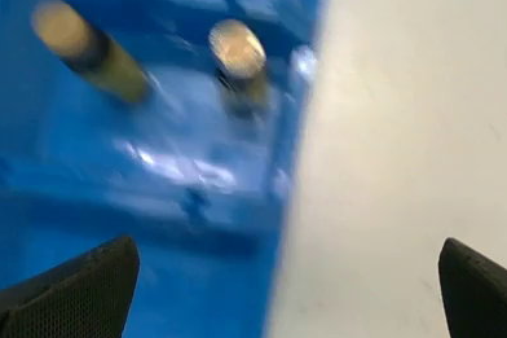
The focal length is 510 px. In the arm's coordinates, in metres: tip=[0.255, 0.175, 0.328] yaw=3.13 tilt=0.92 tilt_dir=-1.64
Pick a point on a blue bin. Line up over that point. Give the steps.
Blue bin: at (58, 169)
Where the gripper would land: (278, 224)
Gap right in the picture ≈ -0.149 m
Gap up in the picture ≈ 0.037 m
Picture right, in the arm's axes = (cos(yaw), sin(yaw)) = (cos(3.13), sin(3.13)) = (-1.000, 0.012)
Picture up, in the arm's axes = (-sin(yaw), cos(yaw)) = (-0.012, -1.000)
Move = gap right × picture right + gap up × picture up = -0.149 × (-1.000, 0.012) + 0.037 × (-0.012, -1.000) = (0.149, -0.039) m
Goal = tip + move = (0.255, 0.175) + (0.149, -0.039) = (0.404, 0.136) m
Distance to move = √(0.149² + (-0.039)²) = 0.154 m
Lined up to begin with (within 0.02 m)? 0.154 ≥ 0.02, so no
